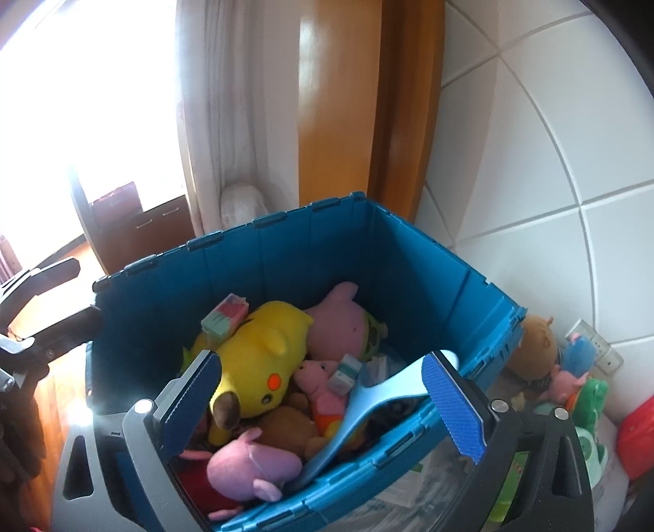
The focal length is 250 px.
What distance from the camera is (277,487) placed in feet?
0.675

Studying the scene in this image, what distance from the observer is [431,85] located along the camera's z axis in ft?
1.334

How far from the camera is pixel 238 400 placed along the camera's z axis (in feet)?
0.819

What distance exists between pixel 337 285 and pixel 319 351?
0.167 meters

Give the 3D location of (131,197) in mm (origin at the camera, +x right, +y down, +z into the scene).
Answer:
(-1010, -432, 997)

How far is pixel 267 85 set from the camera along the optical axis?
922 mm

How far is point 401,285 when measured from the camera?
49.7cm

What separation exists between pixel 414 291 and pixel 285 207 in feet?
3.215

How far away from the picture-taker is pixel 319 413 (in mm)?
366

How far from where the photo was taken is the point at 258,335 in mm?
364

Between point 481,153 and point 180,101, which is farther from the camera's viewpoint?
point 180,101

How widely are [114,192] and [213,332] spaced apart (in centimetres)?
120.8

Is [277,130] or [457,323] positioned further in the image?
[277,130]

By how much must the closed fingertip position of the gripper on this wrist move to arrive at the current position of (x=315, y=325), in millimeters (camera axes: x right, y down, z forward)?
(-13, 52, 347)

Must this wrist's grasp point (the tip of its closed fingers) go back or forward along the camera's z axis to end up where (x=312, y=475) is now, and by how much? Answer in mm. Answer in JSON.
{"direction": "forward", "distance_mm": 103}

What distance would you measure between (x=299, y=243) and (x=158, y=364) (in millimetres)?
376

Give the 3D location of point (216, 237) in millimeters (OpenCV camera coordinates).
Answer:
(-171, -68, 380)

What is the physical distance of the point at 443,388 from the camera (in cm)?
8.7

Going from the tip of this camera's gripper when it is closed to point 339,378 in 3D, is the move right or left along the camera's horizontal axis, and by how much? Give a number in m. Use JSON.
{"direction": "right", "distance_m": 0.027}

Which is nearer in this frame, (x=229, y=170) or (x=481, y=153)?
(x=481, y=153)

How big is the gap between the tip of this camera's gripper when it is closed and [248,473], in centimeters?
19.9

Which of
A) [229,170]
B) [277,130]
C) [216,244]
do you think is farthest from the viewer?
[229,170]

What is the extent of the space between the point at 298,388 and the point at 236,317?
6.33 inches

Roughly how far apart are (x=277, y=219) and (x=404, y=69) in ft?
1.580

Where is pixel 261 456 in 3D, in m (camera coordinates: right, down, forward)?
(-0.066, 0.195, 0.222)

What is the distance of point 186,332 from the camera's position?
423mm

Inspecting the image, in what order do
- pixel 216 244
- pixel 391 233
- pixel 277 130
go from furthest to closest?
pixel 277 130
pixel 391 233
pixel 216 244
